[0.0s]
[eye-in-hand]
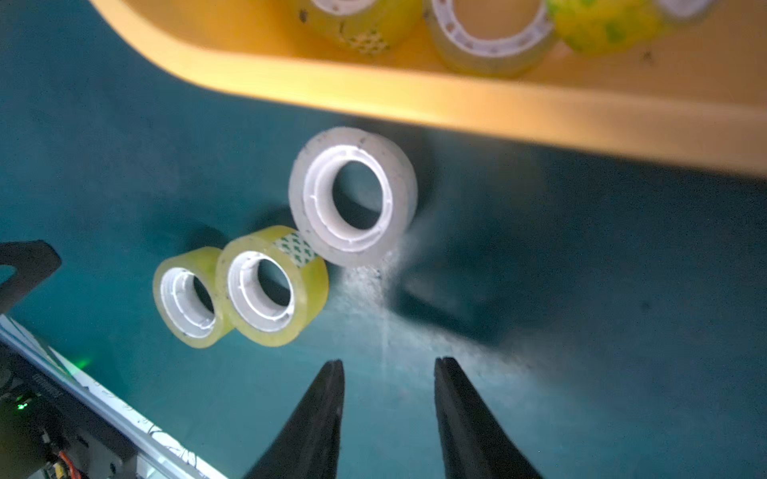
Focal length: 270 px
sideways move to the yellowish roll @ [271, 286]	left by 0.057 m
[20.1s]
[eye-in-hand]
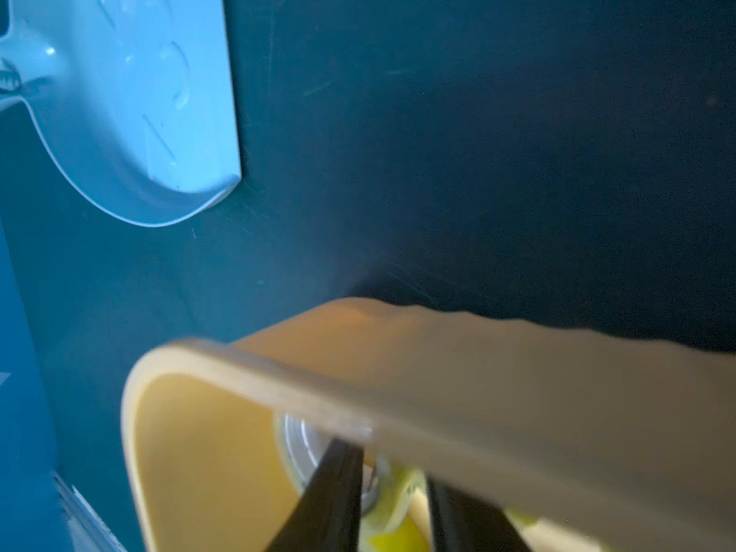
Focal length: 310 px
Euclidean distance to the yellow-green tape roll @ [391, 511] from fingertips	0.023 m
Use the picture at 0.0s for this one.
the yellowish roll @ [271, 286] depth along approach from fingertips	0.048 m
